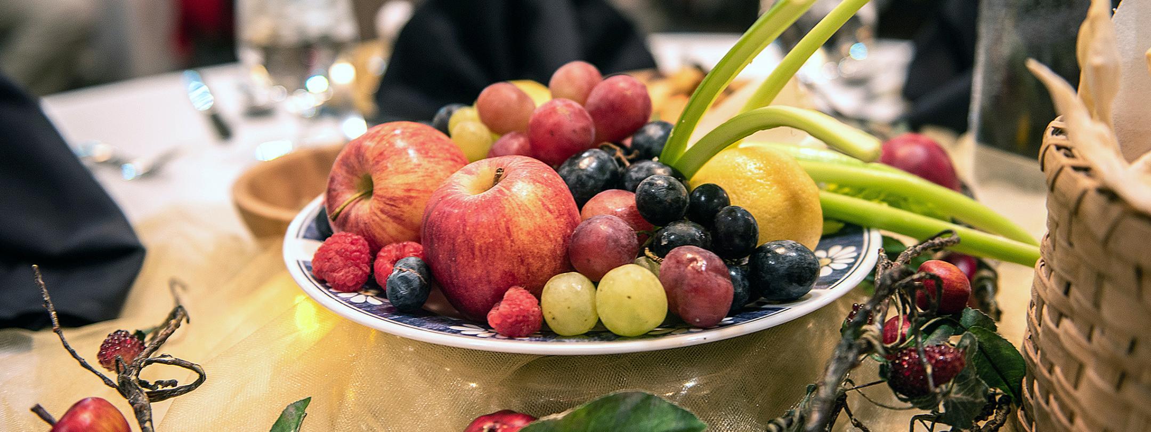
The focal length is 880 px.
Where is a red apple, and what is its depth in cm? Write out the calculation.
Pixel: (497, 231)
Edges: (441, 287), (558, 174)
Size in pixels = √((558 - 441)² + (287 - 174)²) = 163 px
Real size ≈ 7.1 cm
Distance from the camera = focal length · real size / size in pixels = 880 · 7.1 / 163 = 38.3 cm
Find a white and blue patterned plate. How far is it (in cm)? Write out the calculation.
Pixel: (481, 336)
Edges: (315, 300), (868, 272)
Size in pixels = √((868 - 315)² + (300 - 272)²) = 554 px
Real size ≈ 23.6 cm
Distance from the camera = focal length · real size / size in pixels = 880 · 23.6 / 554 = 37.5 cm
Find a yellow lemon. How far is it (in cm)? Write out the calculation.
Pixel: (768, 191)
Edges: (715, 156), (822, 229)
Size in pixels = √((822 - 715)² + (229 - 156)²) = 130 px
Real size ≈ 6.2 cm
Distance from the camera = focal length · real size / size in pixels = 880 · 6.2 / 130 = 42.0 cm
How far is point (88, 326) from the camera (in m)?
0.499
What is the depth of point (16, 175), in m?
0.541
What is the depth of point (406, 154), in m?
0.432
